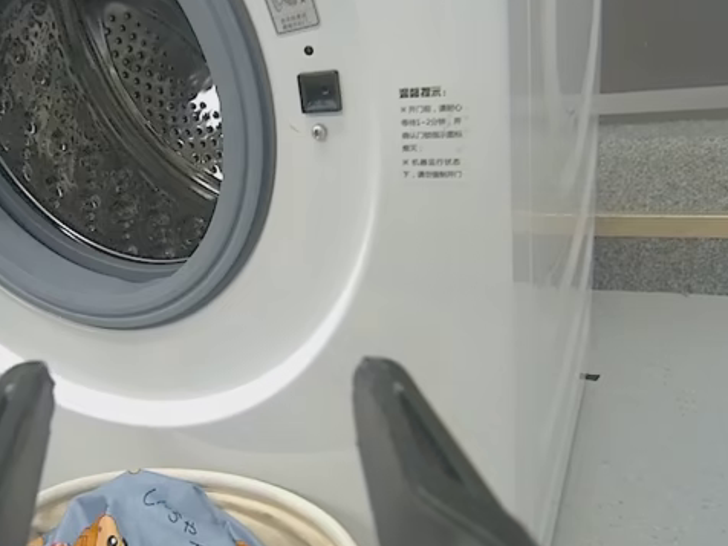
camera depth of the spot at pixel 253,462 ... 55.0 centimeters.
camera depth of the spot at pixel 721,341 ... 99.7 centimeters.
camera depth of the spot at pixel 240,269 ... 49.3 centimeters.
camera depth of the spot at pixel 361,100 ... 40.3 centimeters.
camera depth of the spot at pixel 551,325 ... 57.6 centimeters.
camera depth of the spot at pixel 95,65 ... 74.5 centimeters.
